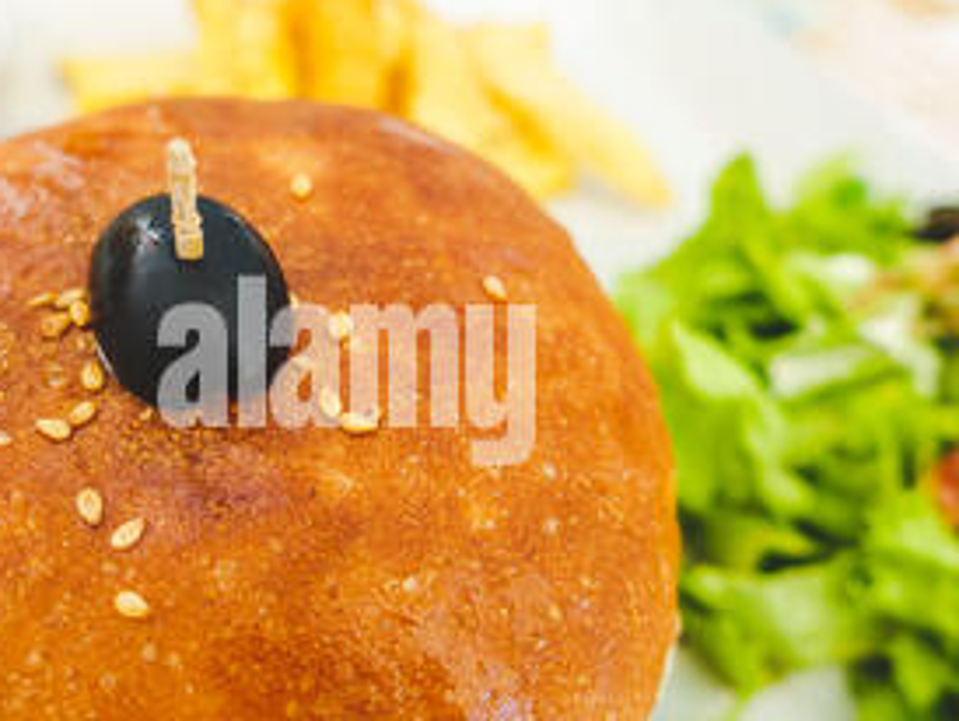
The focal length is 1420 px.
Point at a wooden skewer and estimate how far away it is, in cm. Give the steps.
Location: (183, 201)
Edge pixels: (176, 138), (190, 260)
Span in pixels = sqrt((190 - 176)^2 + (260 - 138)^2) = 123 px
Physical span ≈ 1.3 cm
Distance = focal length * physical span / span in pixels = 1420 * 1.3 / 123 = 15.0 cm
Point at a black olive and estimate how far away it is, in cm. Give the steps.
Location: (187, 281)
Edge pixels: (99, 239), (278, 369)
Span in pixels = sqrt((278 - 99)^2 + (369 - 239)^2) = 221 px
Physical span ≈ 2.4 cm
Distance = focal length * physical span / span in pixels = 1420 * 2.4 / 221 = 15.4 cm
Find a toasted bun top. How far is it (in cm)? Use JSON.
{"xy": [250, 565], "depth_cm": 15.4}
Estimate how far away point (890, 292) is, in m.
0.253
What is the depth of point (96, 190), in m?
0.181
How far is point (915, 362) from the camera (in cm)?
24.6
